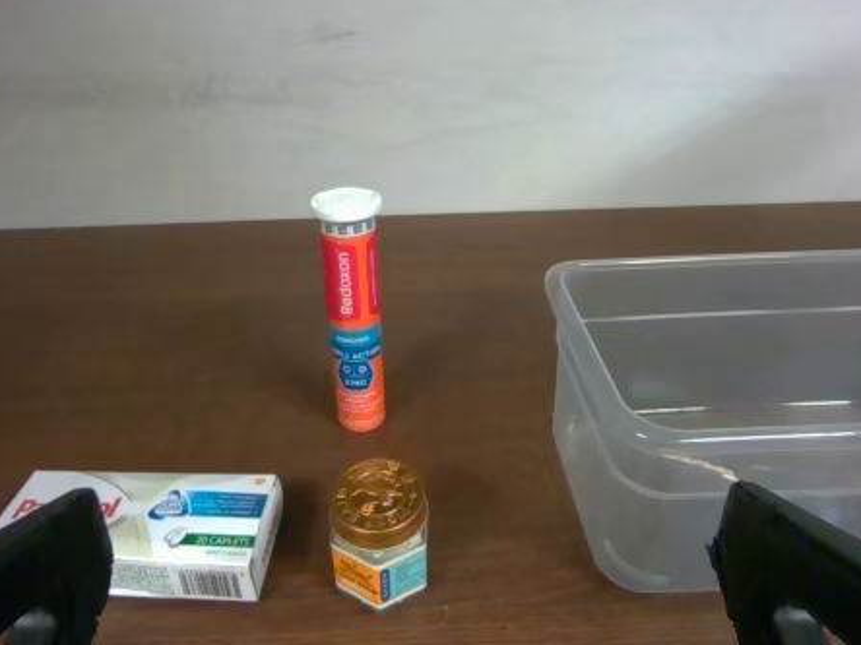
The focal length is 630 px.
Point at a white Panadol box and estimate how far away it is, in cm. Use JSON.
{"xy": [191, 522], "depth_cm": 26.6}
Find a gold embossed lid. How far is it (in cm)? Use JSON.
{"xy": [381, 510], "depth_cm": 24.5}
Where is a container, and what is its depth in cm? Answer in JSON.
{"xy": [819, 374], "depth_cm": 35.4}
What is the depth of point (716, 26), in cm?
55.4
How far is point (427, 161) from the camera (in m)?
0.603
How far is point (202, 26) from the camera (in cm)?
53.4
